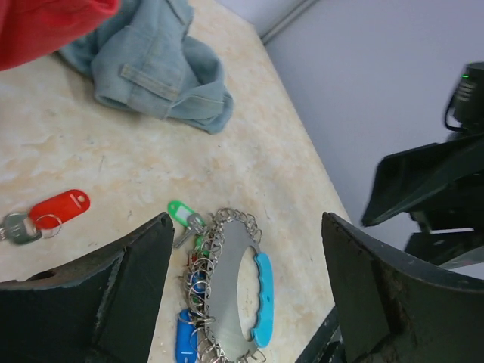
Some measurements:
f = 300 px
(1) Sliding the camera sideways to centre the grey-blue garment located at (148, 68), which way should it move, right or left?
Solution: Left.
(2) Which direction in the camera image, left or right, would you advise sending the gripper so it ends up farther from the red key located at (53, 212)?
Solution: Right.
